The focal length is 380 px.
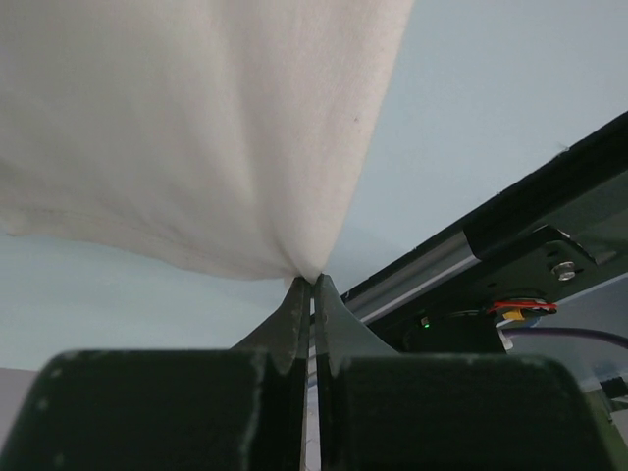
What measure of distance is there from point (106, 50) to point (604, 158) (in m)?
0.216

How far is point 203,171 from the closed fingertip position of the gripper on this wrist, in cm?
6.1

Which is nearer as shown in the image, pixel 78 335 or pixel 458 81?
pixel 458 81

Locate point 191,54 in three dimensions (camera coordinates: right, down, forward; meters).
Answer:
(-0.038, -0.056, 0.115)

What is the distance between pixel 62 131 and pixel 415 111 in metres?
0.127

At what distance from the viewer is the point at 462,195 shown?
186 millimetres

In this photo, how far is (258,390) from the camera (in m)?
0.035

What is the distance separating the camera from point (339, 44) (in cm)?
11.8

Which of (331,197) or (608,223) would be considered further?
(608,223)

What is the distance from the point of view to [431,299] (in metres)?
0.265

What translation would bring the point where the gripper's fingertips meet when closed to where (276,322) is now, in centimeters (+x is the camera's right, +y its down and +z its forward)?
(-0.8, 0.3, -5.4)

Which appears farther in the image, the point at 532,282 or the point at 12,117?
the point at 532,282

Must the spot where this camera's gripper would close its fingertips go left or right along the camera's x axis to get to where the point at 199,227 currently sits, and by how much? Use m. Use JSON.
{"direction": "left", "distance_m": 0.052}

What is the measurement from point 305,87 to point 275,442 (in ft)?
0.359

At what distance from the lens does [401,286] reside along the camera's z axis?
270mm

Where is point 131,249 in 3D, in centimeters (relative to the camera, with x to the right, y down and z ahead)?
(-9.2, 0.5, 18.9)

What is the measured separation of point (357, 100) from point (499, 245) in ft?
0.479

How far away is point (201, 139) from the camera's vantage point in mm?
139

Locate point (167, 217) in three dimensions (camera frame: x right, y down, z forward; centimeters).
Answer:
(-6.7, -1.0, 17.2)

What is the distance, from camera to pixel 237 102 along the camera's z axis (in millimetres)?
129

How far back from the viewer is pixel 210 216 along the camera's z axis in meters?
0.169

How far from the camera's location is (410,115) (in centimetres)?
14.4

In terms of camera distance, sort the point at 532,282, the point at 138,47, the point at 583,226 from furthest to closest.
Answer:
1. the point at 532,282
2. the point at 583,226
3. the point at 138,47

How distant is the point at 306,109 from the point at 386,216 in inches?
3.10

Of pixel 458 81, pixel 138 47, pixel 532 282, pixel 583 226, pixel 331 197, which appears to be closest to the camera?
pixel 138 47

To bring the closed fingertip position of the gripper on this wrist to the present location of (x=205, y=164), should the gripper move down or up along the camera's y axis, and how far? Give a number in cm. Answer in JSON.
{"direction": "up", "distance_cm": 4.6}

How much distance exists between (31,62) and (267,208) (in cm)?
9.0
